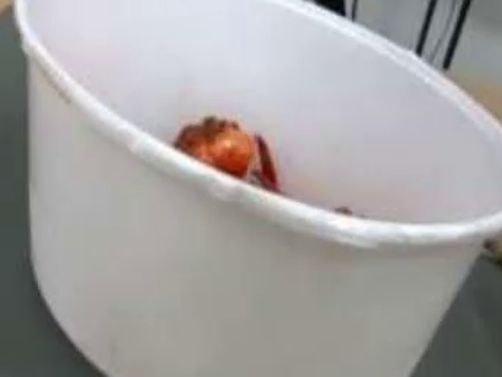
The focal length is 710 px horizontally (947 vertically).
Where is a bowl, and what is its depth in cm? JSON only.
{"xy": [252, 195], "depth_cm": 23.0}
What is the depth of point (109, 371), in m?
0.298
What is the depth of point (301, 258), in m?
0.244
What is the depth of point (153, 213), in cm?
24.9
